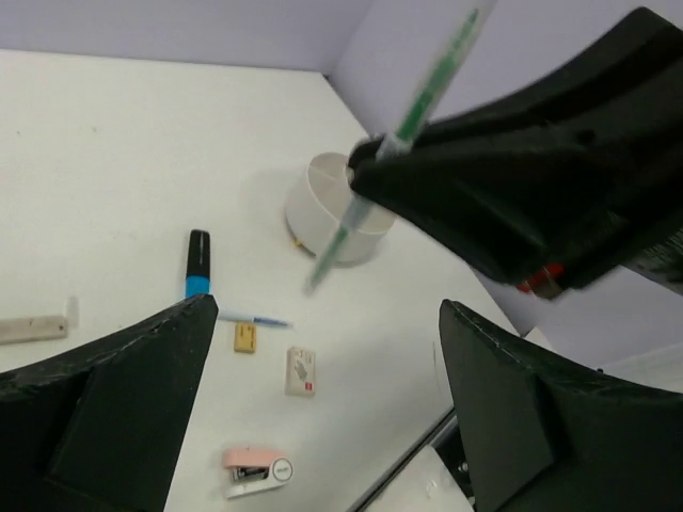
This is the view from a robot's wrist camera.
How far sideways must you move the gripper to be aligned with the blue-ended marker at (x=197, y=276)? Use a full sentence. Taken left-right from the claw, the blue-ended marker at (x=197, y=276) is located 16.0 centimeters to the left.
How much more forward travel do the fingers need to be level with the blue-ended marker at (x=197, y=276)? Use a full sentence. Counting only the direction the gripper points, the blue-ended marker at (x=197, y=276) is ahead of the jaw tips by 20.6 centimeters.
